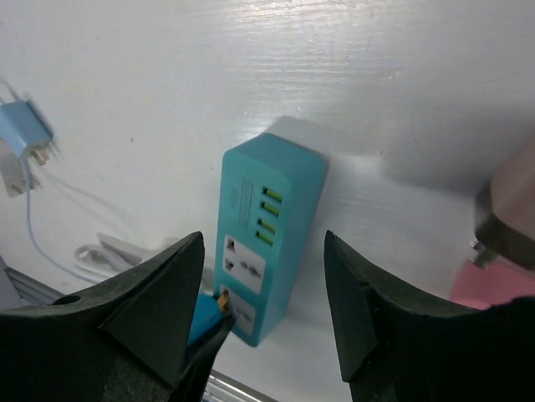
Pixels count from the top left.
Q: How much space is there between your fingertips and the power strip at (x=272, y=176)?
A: 34 mm.
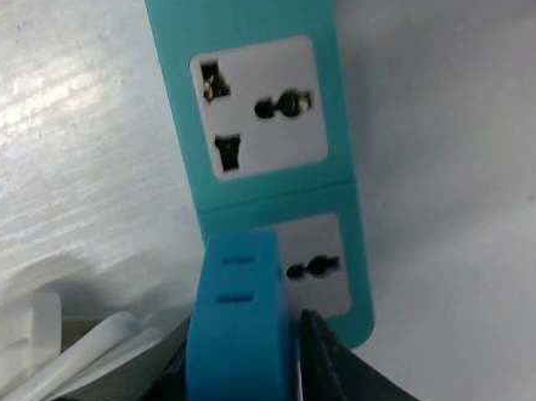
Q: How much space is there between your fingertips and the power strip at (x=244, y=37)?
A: 81 mm.
